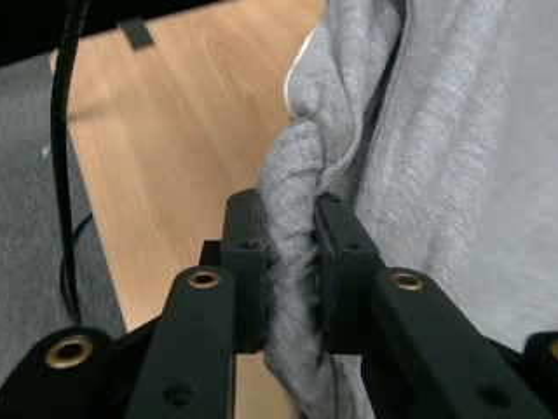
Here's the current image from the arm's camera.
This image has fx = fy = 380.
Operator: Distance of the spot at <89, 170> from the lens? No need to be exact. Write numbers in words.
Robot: twenty-six centimetres
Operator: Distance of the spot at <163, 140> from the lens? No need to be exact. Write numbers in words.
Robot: twenty-eight centimetres
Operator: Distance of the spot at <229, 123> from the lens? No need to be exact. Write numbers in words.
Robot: twenty-nine centimetres
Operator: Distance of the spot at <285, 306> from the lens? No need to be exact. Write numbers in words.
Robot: nine centimetres
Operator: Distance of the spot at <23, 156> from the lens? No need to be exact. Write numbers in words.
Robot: one hundred five centimetres
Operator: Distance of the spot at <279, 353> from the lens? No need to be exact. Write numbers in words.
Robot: nine centimetres
